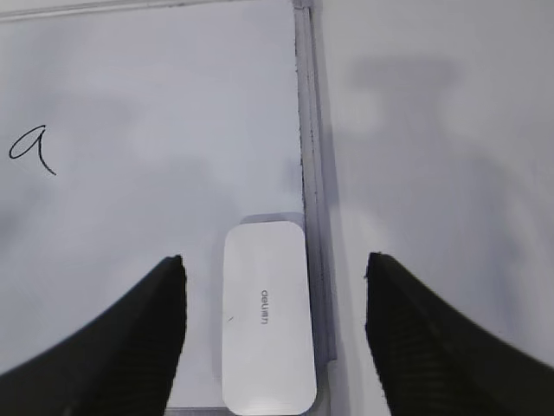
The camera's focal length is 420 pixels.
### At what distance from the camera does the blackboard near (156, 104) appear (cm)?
43.0 cm

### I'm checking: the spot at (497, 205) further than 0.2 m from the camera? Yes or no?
yes

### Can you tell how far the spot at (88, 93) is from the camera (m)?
0.446 m

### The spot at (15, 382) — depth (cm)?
6.5 cm

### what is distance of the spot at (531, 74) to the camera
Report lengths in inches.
16.0 in

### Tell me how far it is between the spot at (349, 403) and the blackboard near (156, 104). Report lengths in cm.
32.0 cm

